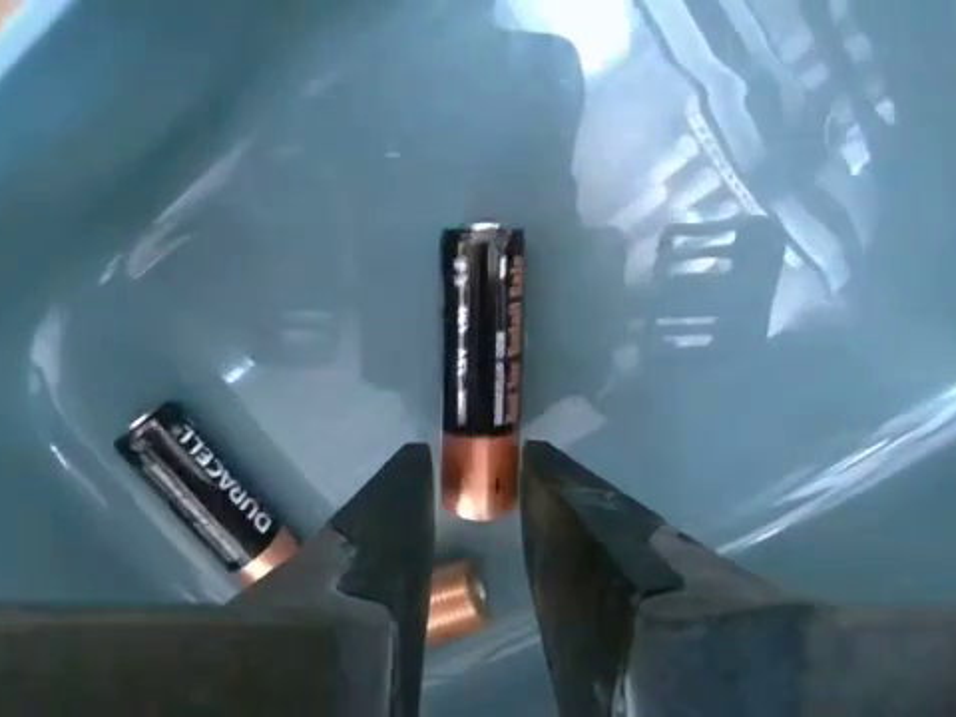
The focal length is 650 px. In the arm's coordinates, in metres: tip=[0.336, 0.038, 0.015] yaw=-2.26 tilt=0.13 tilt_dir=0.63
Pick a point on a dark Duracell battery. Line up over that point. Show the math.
Dark Duracell battery: at (482, 359)
Going straight down, the gripper lands at: (467, 469)
Offset right in the picture ≈ 0.002 m
Offset up in the picture ≈ 0.020 m
Picture right, in the arm's axes = (cos(yaw), sin(yaw)) = (cos(-2.26), sin(-2.26)) = (-0.636, -0.772)
Picture up, in the arm's axes = (-sin(yaw), cos(yaw)) = (0.772, -0.636)
Move = offset right · picture right + offset up · picture up = 0.002 · (-0.636, -0.772) + 0.020 · (0.772, -0.636) = (0.014, -0.014) m
Target = tip + move = (0.336, 0.038) + (0.014, -0.014) = (0.350, 0.024) m
Length of the move = √(0.014² + (-0.014)²) = 0.01980 m
Lined up before moving (within 0.02 m)? 0.01980 < 0.02, so yes
